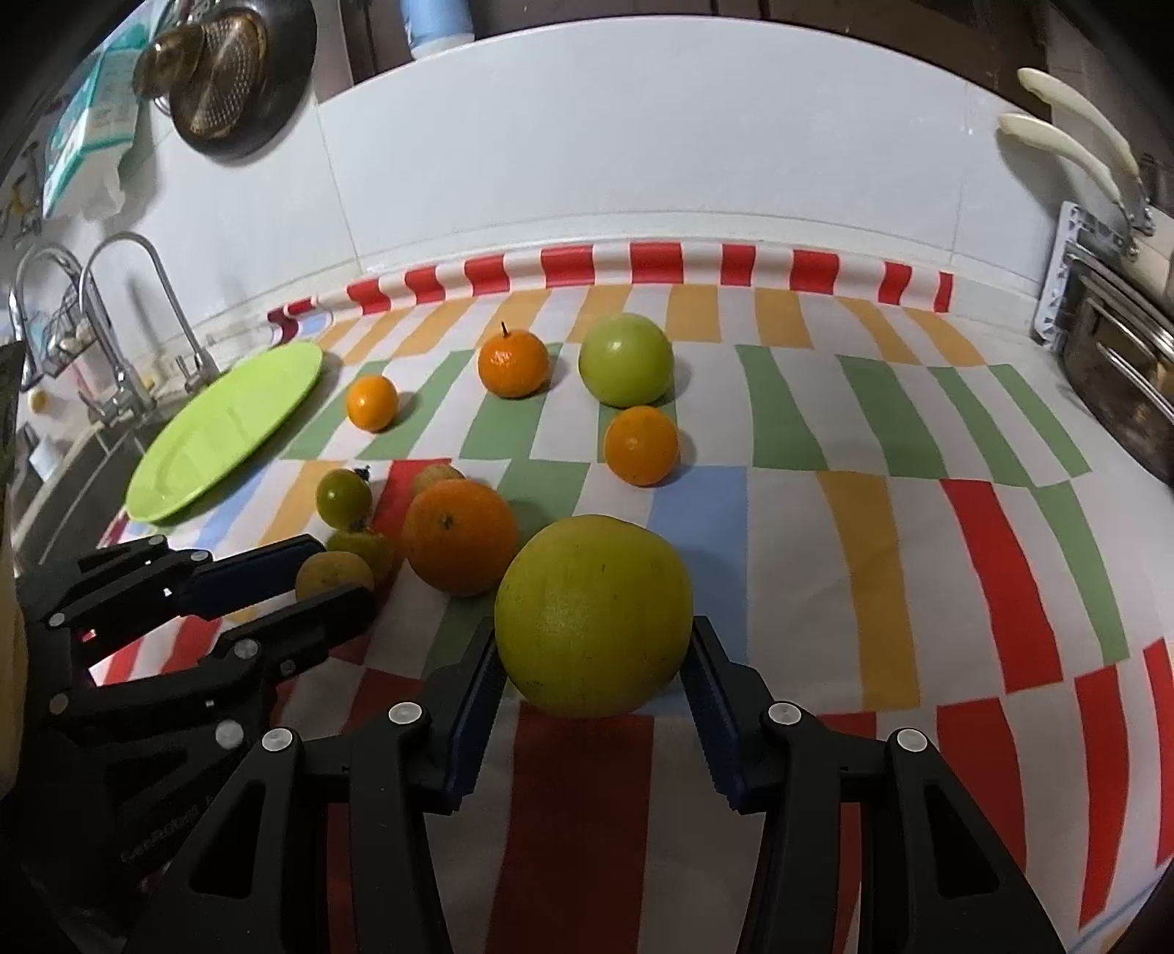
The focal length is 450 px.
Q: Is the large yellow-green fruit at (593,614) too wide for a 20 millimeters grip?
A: yes
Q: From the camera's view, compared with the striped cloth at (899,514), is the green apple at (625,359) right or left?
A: left
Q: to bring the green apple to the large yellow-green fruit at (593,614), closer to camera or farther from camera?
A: closer
